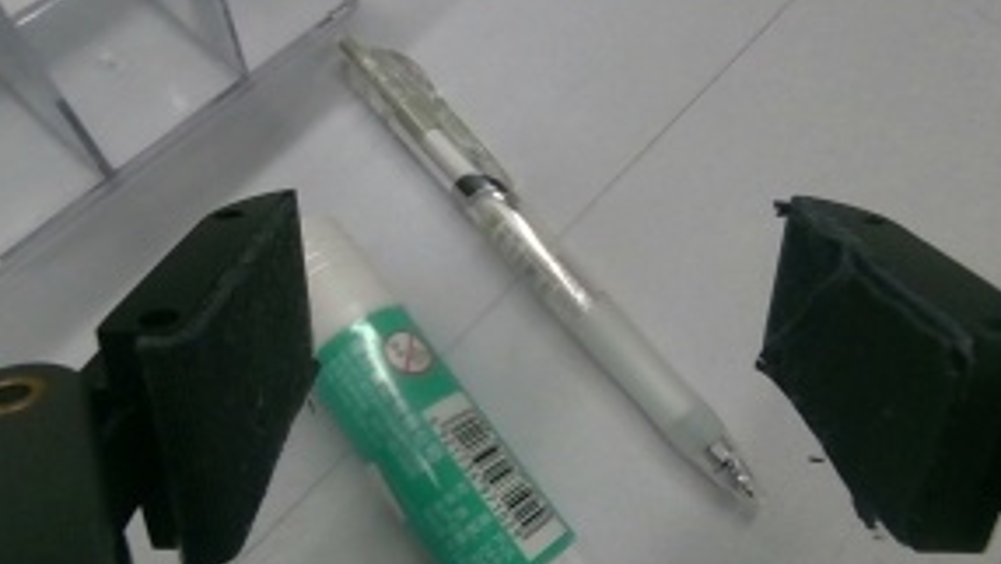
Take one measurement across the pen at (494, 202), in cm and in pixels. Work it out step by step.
Actual size ≈ 14.4 cm
Endpoints: (354, 44), (754, 494)
Apparent size = √((754 - 354)² + (494 - 44)²) = 602 px
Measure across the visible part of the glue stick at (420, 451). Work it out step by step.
Actual size ≈ 2.2 cm
Endpoints: (382, 478), (480, 411)
Apparent size = √((480 - 382)² + (478 - 411)²) = 119 px
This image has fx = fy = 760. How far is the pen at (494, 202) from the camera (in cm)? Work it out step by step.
Depth = focal length × actual size / apparent size = 760 × 14.4 / 602 = 18.2 cm
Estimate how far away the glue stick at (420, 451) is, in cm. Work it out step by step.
Depth = focal length × actual size / apparent size = 760 × 2.2 / 119 = 14.1 cm
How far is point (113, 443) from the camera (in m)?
0.08
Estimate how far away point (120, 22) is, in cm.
19.4
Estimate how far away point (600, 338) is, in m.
0.17
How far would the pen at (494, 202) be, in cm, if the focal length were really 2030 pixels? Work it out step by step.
Depth = focal length × actual size / apparent size = 2030 × 14.4 / 602 = 48.6 cm
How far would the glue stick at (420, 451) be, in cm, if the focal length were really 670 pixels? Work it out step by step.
Depth = focal length × actual size / apparent size = 670 × 2.2 / 119 = 12.4 cm
